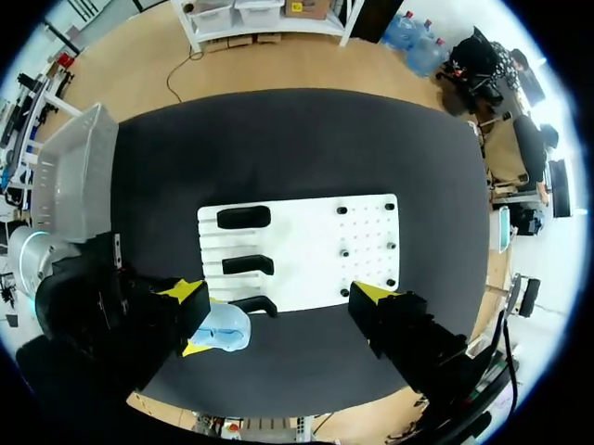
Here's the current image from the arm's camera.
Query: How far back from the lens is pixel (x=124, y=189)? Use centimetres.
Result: 25.4
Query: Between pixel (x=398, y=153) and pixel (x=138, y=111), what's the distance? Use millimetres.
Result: 1620
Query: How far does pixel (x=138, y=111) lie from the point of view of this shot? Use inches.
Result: 39.3
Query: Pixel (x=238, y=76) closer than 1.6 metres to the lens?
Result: yes
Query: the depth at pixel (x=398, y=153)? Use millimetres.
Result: 282
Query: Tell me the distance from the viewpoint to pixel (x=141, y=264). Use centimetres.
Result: 25.2
